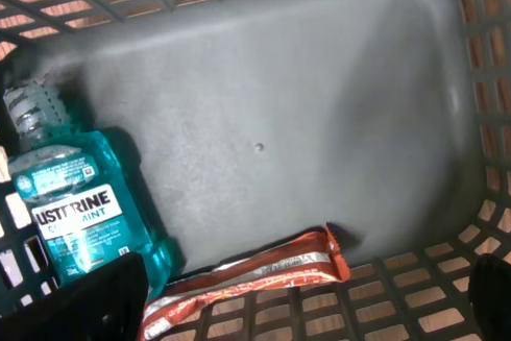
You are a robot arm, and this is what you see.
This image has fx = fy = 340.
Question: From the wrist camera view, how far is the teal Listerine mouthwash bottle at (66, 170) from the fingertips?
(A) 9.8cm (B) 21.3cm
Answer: (B)

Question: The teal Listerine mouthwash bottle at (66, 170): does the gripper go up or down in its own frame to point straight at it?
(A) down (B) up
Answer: (A)

